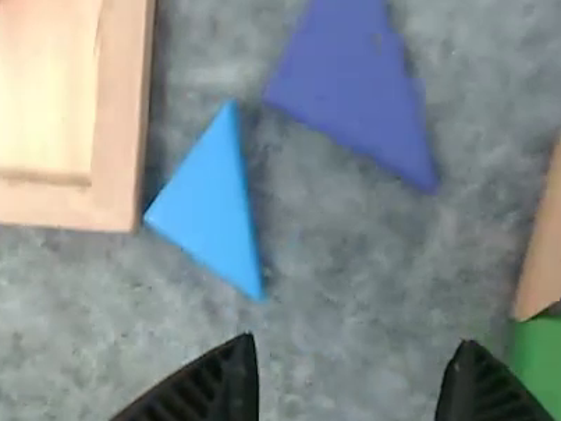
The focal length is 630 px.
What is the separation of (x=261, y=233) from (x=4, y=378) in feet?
0.238

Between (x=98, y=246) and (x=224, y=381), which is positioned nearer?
(x=224, y=381)

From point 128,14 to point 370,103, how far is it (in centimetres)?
5.7

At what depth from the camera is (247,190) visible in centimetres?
14.6

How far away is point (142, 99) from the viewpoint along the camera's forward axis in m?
0.144

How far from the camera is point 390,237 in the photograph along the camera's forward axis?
0.154m

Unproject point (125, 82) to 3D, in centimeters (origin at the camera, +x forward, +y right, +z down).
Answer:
(14.2, -3.4, -2.8)

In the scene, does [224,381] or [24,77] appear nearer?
[224,381]

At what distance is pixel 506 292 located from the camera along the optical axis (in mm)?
155

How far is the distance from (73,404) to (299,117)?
0.090 m

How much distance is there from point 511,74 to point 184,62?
0.077 meters

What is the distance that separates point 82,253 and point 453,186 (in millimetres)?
91

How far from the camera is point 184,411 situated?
0.331 ft

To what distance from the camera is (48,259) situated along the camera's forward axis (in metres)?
0.152

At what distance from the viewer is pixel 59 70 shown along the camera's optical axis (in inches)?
5.81

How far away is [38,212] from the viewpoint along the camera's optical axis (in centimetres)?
14.3

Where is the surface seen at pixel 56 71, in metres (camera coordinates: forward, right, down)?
(0.148, -0.051, -0.032)

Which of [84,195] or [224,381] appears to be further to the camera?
[84,195]

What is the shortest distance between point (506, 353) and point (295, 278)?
56mm

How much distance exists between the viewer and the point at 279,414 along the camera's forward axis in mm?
156

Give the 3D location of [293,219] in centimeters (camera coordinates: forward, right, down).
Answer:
(15.4, 0.3, 0.2)
